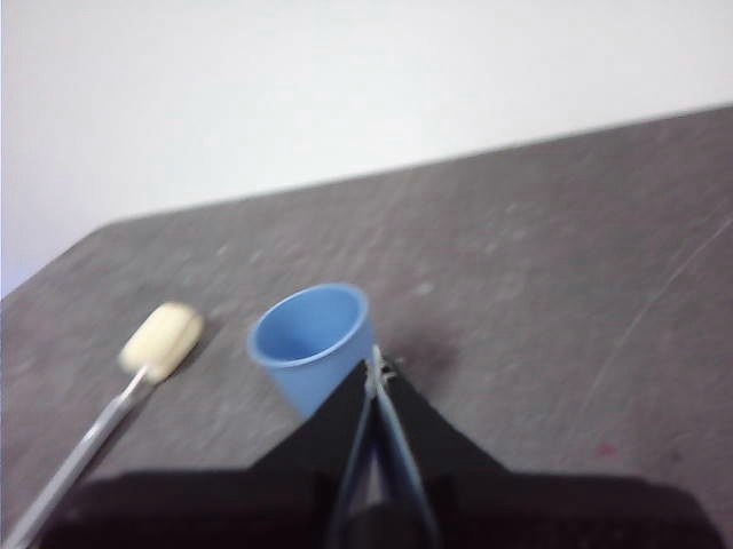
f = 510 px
<question>distance from camera to the cup at pixel (310, 341) (centimeters)? Return JSON.</question>
<answer>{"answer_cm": 39.4}</answer>
<question>am i left of the cup at pixel (310, 341)
Return JSON.</question>
<answer>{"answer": false}</answer>
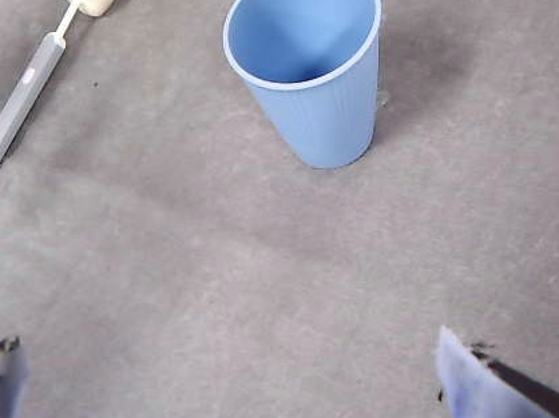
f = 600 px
<question>distance from camera to the brush at pixel (42, 67) (centimeters)? Return JSON.</question>
<answer>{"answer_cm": 49.7}</answer>
<question>am i left of the brush at pixel (42, 67)
Return JSON.</question>
<answer>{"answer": false}</answer>
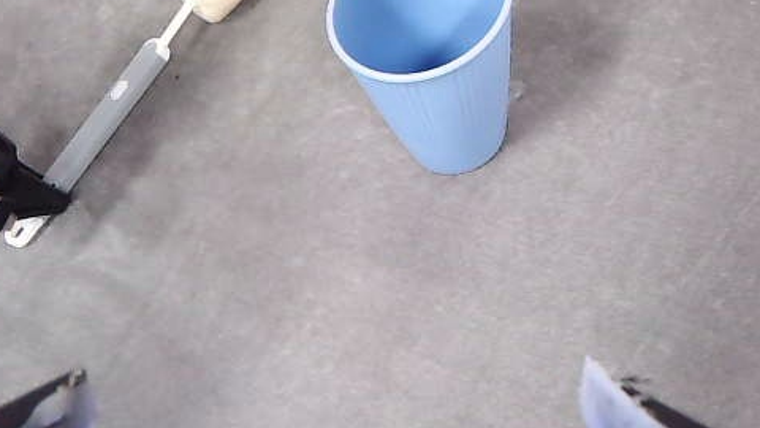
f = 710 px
<question>distance from camera to the brush at pixel (121, 113) (centimeters)? Return JSON.</question>
<answer>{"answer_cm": 49.3}</answer>
<question>am i left of the cup at pixel (436, 48)
Return JSON.</question>
<answer>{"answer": true}</answer>
